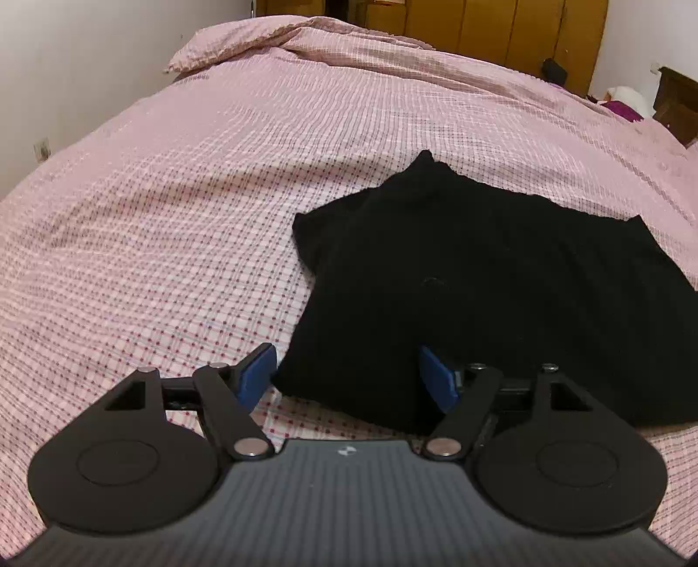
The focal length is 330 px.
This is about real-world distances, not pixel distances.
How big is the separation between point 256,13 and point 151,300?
3.47 metres

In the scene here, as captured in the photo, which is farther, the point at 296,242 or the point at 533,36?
the point at 533,36

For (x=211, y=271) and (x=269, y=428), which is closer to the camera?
(x=269, y=428)

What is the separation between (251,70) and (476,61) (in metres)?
0.64

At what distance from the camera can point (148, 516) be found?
36 millimetres

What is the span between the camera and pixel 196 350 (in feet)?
0.55

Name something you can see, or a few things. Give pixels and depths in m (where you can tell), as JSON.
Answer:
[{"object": "white wall", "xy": [65, 87]}, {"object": "small black garment", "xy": [458, 279]}, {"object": "pink checked bedspread", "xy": [174, 217], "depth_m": 0.252}]

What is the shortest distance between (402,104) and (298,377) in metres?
0.50

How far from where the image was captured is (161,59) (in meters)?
1.49

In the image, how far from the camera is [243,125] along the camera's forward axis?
0.38 m

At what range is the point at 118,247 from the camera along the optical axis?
0.23 m

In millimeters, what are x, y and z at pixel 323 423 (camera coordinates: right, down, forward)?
(-11, 69, 143)

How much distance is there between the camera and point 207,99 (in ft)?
1.56

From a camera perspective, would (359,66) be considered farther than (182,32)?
No

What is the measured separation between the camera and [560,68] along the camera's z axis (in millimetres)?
1790

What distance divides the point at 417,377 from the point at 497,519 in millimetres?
96

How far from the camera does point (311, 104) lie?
449mm

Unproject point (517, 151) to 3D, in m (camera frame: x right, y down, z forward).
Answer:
(0.236, -0.175, 0.388)
